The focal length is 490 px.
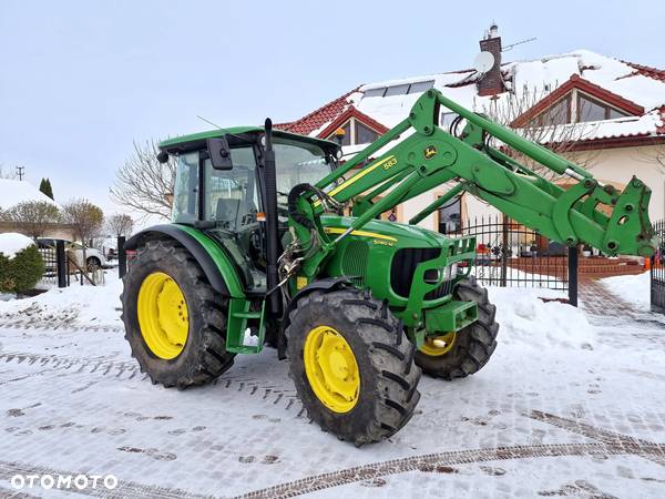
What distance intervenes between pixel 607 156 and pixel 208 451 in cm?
1538

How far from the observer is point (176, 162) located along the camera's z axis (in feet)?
15.9

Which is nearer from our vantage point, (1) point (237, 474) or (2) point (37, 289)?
(1) point (237, 474)

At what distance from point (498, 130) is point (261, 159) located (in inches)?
74.0

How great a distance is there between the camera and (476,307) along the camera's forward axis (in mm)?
4168

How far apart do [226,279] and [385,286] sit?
1.31 meters

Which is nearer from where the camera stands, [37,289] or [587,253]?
[37,289]

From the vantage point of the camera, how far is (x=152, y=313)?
4766 mm

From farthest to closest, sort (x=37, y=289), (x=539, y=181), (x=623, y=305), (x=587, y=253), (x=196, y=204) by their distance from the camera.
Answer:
1. (x=587, y=253)
2. (x=37, y=289)
3. (x=623, y=305)
4. (x=196, y=204)
5. (x=539, y=181)

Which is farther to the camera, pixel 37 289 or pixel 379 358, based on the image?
pixel 37 289

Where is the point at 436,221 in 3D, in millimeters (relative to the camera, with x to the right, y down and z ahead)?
(3468, -946, 16422)

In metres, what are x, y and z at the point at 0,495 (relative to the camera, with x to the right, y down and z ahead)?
(-1.84, 1.36, 2.72)

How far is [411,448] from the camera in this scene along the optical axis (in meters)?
3.18

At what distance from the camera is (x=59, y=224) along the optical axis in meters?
34.1

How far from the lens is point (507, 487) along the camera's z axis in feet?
8.94

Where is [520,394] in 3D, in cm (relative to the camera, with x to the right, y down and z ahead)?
(162, 124, 422)

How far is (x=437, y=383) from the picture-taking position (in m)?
4.47

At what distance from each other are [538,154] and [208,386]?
11.0ft

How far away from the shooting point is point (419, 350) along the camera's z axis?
182 inches

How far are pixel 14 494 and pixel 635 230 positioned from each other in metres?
3.81

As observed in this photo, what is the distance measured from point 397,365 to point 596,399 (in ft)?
7.11

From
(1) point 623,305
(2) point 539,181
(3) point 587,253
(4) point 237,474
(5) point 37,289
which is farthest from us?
(3) point 587,253

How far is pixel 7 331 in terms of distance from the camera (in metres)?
7.39
